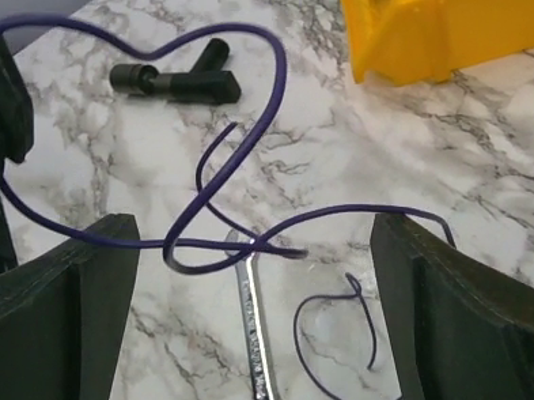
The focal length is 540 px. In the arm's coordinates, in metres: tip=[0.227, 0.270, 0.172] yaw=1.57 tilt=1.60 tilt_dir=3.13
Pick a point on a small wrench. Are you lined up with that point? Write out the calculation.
Small wrench: at (262, 370)
Spot straight below the gripper: (373, 396)
Offset right in the image: about -0.058 m
Offset up in the image: about 0.019 m
Image right, in the arm's axes = (cos(yaw), sin(yaw)) = (cos(1.57), sin(1.57)) = (0.001, 1.000)
Image up, in the arm's axes = (-sin(yaw), cos(yaw)) = (-1.000, 0.001)
Move = offset right * image right + offset up * image up = -0.058 * (0.001, 1.000) + 0.019 * (-1.000, 0.001) = (-0.019, -0.058) m
Target = tip + move = (0.227, 0.270) + (-0.019, -0.058) = (0.208, 0.212) m
Distance to move = sqrt((-0.019)^2 + (-0.058)^2) = 0.061 m
Lined up (within 0.02 m)? 0.061 >= 0.02, so no
